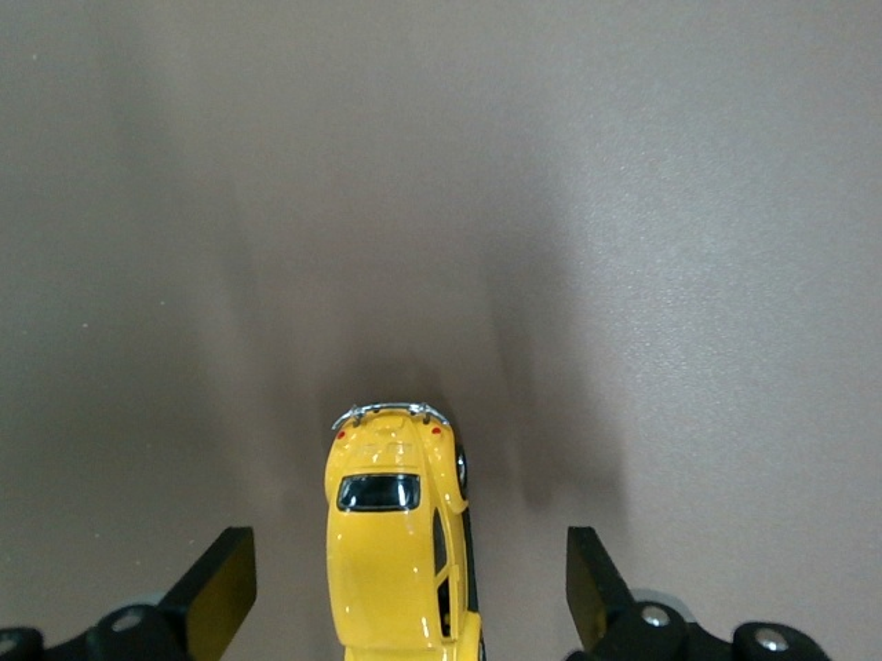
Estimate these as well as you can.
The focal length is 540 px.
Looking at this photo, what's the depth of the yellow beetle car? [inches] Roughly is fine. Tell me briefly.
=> In this image, the depth of the yellow beetle car is roughly 6 inches.
